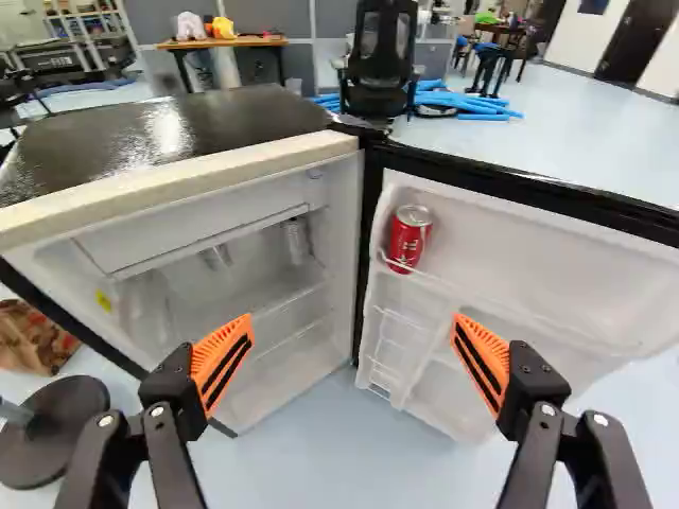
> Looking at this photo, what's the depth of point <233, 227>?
approximately 43.4 centimeters
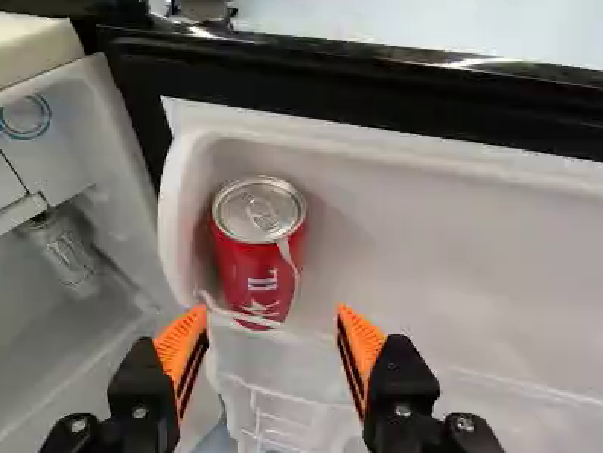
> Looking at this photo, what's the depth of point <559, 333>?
approximately 25.9 centimeters
